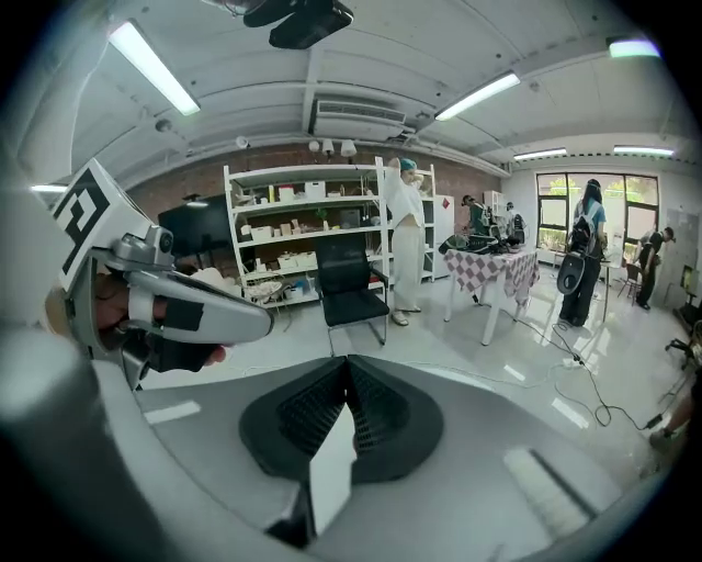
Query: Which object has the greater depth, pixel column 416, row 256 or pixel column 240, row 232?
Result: Pixel column 240, row 232.
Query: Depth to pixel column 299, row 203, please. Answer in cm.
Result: 191 cm.
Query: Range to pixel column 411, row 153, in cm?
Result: 268 cm.
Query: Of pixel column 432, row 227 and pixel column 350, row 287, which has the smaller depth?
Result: Pixel column 350, row 287.
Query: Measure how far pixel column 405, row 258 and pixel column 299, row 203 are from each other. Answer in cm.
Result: 140 cm.
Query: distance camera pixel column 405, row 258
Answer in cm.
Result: 154 cm.
